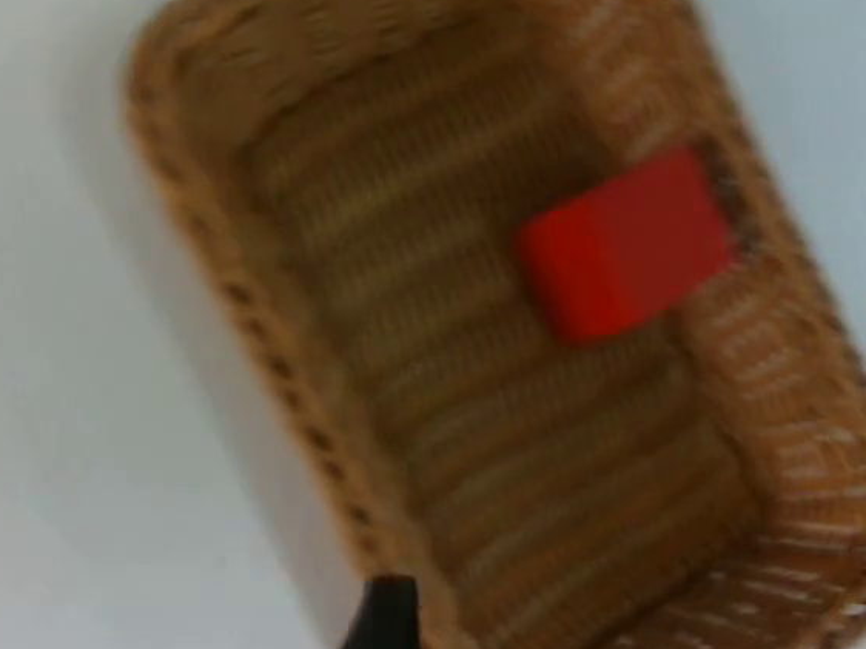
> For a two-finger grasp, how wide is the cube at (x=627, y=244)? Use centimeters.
4.7 cm.
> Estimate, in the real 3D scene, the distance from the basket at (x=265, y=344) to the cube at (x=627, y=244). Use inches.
5.0 in.
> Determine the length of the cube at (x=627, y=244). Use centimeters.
7.1 cm.
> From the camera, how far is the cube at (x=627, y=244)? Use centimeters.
32.0 cm.
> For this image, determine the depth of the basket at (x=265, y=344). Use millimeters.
301 mm.
